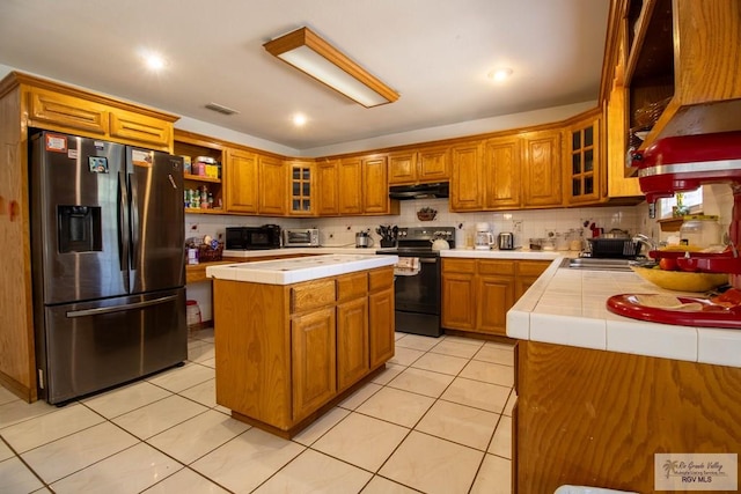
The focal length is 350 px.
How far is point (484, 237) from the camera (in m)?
3.961
